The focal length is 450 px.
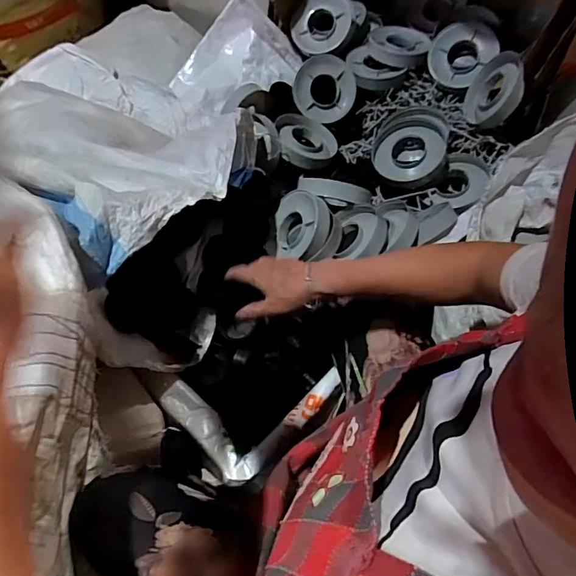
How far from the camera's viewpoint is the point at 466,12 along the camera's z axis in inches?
43.31

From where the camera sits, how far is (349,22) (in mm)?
1176

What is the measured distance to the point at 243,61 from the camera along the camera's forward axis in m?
1.240

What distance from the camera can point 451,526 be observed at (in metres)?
0.201

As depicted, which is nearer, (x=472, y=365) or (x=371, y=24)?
(x=472, y=365)

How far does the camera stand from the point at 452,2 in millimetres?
1131

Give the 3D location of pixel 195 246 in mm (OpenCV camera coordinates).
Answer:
(-182, -81, 879)

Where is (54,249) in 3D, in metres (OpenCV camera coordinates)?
(-0.266, -0.044, 0.507)

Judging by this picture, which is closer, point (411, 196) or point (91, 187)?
point (91, 187)

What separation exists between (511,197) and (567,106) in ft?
0.947

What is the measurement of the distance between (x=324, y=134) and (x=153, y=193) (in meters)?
0.640

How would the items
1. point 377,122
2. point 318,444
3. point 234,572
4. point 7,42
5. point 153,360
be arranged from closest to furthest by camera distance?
point 234,572 → point 318,444 → point 153,360 → point 377,122 → point 7,42

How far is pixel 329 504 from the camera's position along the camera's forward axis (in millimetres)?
308

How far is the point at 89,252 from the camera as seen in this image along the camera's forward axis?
55.7 cm

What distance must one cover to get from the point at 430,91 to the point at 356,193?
0.453m

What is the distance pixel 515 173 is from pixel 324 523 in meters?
0.738

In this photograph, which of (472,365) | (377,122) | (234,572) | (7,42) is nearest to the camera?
(472,365)

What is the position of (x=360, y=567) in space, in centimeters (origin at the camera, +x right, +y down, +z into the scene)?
(3.7, 14.1, 22.5)

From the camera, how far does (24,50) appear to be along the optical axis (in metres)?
1.738

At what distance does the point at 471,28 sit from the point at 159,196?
3.022 feet

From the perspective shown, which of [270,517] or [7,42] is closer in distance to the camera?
[270,517]

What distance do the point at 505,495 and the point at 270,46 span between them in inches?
51.33

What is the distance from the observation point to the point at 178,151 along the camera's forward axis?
93.3 centimetres
